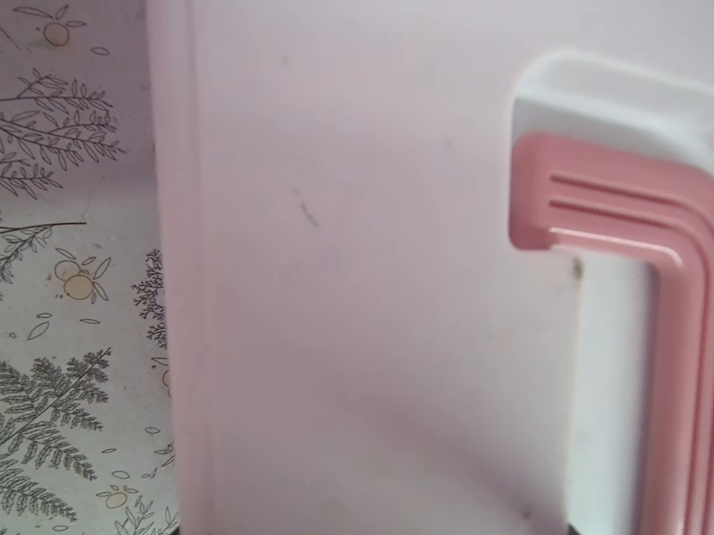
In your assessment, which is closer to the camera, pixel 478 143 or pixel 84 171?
pixel 478 143

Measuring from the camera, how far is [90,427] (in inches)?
7.31

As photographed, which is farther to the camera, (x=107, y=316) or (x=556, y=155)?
(x=107, y=316)

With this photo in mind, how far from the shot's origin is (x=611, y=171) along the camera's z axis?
0.251ft

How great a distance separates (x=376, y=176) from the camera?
0.068m

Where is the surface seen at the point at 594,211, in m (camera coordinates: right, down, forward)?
(0.045, -0.009, 0.077)

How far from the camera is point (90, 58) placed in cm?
18.7

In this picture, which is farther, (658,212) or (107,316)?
(107,316)

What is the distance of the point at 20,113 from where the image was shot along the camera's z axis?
178mm

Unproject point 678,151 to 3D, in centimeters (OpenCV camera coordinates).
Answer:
(6.4, -2.1, 8.2)

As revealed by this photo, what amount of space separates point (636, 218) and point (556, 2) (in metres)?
0.039

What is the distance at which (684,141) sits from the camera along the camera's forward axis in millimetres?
83

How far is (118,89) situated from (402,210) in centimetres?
17.5

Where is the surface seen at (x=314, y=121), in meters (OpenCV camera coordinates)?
(-0.006, -0.020, 0.066)

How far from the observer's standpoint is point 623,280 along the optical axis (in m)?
0.089

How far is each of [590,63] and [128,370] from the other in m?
0.201

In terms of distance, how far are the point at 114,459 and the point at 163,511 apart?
33 mm

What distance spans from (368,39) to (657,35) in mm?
52

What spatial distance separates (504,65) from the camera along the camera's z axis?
0.070 meters

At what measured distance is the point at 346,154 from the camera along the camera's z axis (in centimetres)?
6.7

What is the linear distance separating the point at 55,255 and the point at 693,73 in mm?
216
